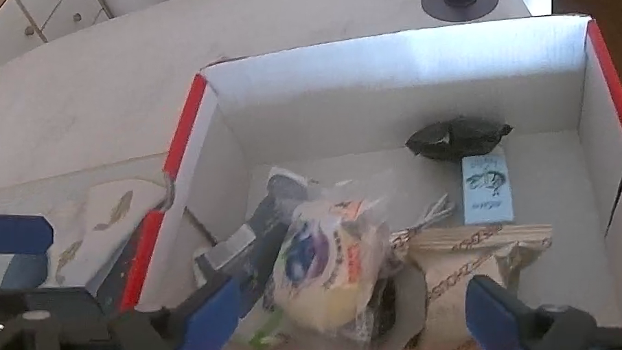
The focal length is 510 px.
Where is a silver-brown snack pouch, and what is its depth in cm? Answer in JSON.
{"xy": [476, 252], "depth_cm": 27.5}
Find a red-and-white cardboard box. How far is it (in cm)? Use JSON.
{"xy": [613, 80], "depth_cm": 27.1}
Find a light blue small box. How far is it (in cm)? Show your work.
Location: (486, 190)
Edge pixels: (462, 188), (510, 184)
Size in the image = sqrt((510 - 462)^2 + (188 - 184)^2) = 48 px
Actual size ≈ 3.1 cm
Distance from the camera = focal length * actual size / size in the image = 510 * 3.1 / 48 = 32.9 cm
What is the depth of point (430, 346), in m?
0.267
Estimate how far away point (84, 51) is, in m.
0.668
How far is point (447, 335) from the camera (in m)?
0.261
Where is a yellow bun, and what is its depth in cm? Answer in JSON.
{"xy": [324, 265], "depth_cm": 26.3}
